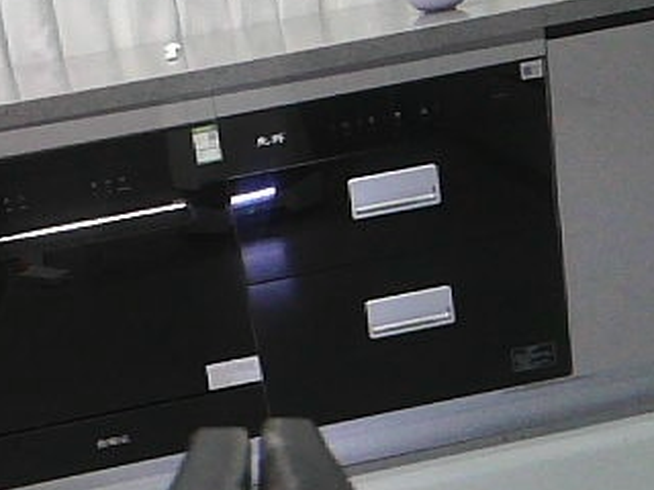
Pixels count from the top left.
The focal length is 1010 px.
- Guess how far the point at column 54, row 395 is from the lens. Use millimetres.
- Its depth is about 1794 millimetres.
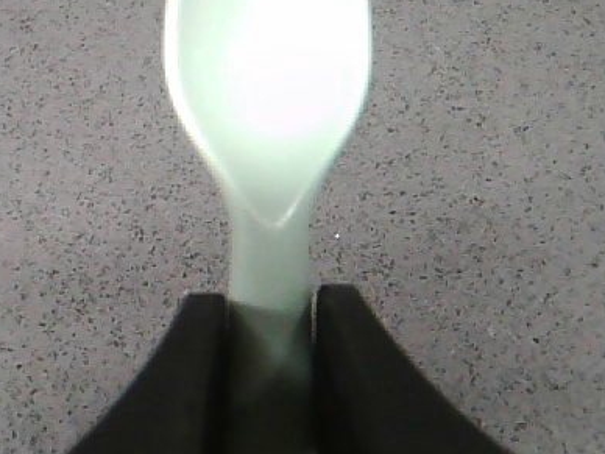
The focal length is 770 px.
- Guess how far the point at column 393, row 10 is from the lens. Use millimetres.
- Its depth is about 414 millimetres.
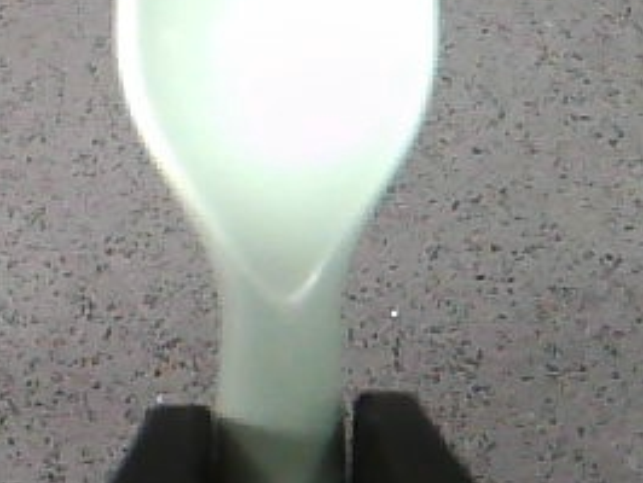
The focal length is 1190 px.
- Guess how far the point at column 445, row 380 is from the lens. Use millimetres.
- Its depth is about 368 millimetres.
